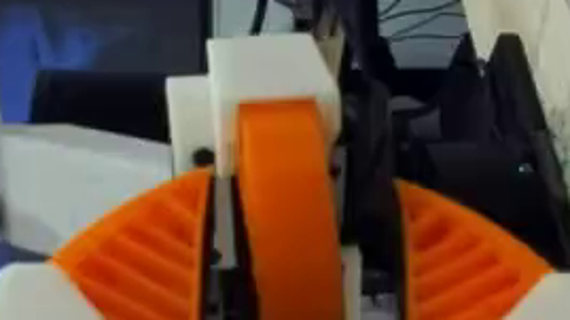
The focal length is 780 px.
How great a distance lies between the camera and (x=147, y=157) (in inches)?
11.53

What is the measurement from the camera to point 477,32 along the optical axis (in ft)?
1.81

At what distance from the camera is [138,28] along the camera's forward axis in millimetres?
2932

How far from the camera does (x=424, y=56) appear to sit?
285.9 cm

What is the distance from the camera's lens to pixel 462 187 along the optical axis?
41.8 centimetres

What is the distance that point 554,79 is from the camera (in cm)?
42.6

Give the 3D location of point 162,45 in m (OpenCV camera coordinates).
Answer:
(-0.465, -0.434, 2.929)

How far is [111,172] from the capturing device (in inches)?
11.60

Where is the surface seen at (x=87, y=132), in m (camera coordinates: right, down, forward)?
(-0.080, -0.011, 0.315)

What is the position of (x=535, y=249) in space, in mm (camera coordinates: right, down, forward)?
(134, 48, 416)

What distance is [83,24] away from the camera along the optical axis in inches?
114.24

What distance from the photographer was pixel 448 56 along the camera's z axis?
2.87 metres
